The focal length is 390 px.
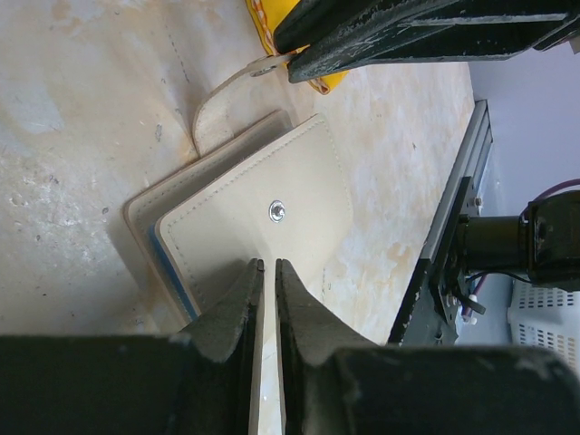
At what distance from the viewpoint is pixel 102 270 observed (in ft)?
0.391

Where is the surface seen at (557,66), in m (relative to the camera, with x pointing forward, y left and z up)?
(0.583, -0.386, 0.219)

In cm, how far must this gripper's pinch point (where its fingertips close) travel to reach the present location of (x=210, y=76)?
8.2

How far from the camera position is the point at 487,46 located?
133mm

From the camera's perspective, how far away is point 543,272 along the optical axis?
379mm

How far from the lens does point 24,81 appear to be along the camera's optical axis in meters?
0.102

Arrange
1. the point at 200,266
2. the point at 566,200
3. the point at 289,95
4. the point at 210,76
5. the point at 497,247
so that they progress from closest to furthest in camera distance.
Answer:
the point at 200,266, the point at 210,76, the point at 289,95, the point at 566,200, the point at 497,247

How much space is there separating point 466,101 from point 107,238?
546mm

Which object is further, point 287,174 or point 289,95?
point 289,95

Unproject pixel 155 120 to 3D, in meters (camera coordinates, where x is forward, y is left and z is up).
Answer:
(0.136, 0.048, 0.034)

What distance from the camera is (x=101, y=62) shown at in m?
0.120

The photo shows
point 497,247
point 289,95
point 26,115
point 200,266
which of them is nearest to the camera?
point 26,115

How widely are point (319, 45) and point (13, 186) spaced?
3.64 inches

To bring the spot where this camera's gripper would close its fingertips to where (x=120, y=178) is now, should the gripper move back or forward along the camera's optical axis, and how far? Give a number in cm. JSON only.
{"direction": "back", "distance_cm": 2.4}

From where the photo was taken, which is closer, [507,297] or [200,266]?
[200,266]

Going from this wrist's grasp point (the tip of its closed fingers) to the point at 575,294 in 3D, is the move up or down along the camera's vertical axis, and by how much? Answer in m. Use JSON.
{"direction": "down", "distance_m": 0.111}

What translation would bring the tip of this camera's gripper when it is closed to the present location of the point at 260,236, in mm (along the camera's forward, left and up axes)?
(5, 3, 12)

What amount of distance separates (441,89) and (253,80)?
0.334 m

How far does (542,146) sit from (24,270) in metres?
0.748

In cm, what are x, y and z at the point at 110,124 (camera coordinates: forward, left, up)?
(12.2, 5.8, 3.0)

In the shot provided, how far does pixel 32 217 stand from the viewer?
10.3cm

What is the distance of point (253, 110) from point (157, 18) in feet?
0.187

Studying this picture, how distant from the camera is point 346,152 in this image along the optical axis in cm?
25.5

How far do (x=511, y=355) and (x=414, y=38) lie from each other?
0.351ft

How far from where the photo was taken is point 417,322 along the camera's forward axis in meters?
0.352

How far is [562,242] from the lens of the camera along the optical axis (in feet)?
1.187

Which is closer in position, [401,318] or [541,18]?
[541,18]
